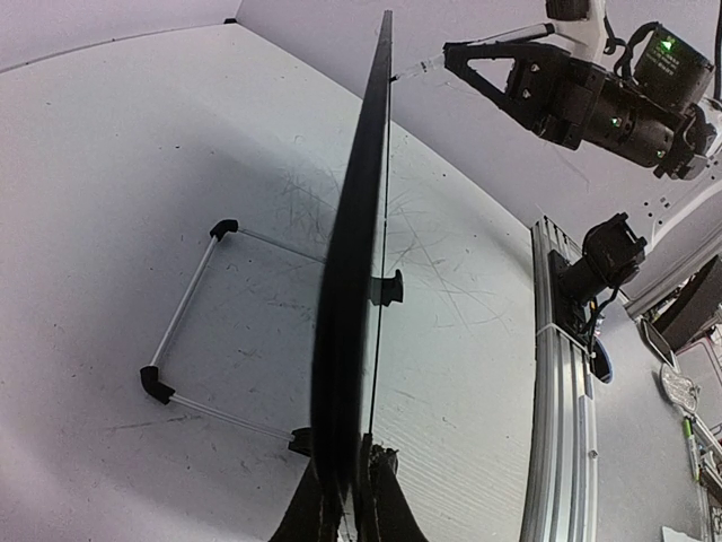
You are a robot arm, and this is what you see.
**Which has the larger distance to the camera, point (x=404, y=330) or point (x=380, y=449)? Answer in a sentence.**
Point (x=404, y=330) is farther.

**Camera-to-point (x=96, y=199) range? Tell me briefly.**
Approximately 10.5 in.

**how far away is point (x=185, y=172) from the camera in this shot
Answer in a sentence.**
The camera is 13.2 in from point (x=185, y=172).

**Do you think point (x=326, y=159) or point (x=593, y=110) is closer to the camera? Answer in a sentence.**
Pretty sure it's point (x=593, y=110).

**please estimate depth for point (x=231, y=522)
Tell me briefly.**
About 7.1 in.

